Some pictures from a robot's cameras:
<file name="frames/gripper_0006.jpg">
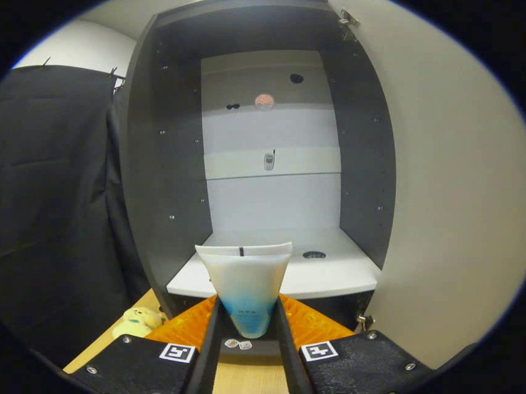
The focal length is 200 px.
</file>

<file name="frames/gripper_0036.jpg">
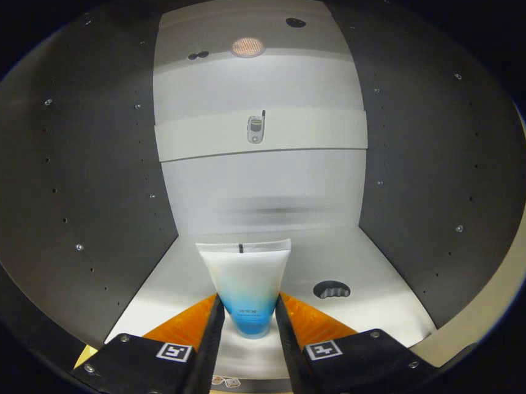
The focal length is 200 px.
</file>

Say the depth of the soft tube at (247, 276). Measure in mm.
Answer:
98
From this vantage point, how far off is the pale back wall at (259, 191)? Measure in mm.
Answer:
314
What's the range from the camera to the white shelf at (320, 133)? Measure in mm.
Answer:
282
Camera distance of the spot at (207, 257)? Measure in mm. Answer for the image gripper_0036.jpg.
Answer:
95
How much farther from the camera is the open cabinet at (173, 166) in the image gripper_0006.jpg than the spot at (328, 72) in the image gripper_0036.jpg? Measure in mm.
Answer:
75
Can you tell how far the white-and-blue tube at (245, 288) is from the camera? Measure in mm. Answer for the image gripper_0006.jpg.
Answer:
101
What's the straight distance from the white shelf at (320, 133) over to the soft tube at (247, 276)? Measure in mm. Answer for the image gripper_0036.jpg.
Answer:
262
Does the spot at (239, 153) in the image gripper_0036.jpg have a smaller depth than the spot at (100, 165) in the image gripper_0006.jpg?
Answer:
Yes.
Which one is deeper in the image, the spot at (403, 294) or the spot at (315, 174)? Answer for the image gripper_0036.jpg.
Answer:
spot at (315, 174)
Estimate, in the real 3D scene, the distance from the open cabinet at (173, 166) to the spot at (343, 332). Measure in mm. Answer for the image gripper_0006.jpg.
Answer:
351
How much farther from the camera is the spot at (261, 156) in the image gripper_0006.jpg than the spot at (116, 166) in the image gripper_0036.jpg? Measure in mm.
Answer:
292
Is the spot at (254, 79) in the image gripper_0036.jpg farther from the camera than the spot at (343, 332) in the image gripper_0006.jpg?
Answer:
Yes.
